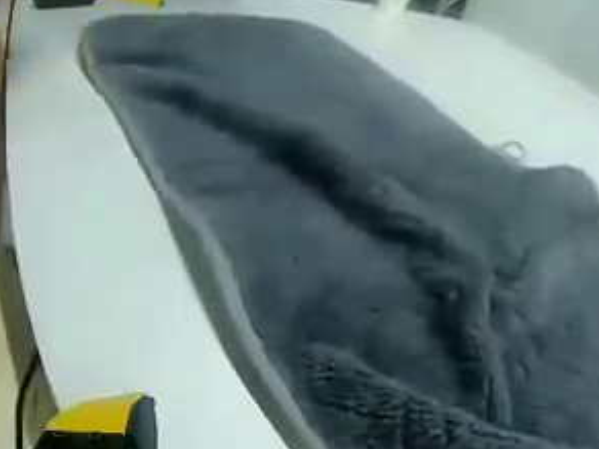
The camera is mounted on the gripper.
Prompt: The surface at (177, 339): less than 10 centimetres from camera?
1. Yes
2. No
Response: 2.

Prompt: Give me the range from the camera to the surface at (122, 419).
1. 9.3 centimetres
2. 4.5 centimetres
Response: 1.

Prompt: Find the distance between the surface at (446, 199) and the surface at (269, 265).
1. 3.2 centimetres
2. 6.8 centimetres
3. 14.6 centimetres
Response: 3.

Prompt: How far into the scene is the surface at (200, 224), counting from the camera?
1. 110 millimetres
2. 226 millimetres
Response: 2.

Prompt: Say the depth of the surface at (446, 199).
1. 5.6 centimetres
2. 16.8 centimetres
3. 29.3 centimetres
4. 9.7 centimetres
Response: 3.

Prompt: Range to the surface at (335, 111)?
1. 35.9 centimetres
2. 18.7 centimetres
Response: 1.

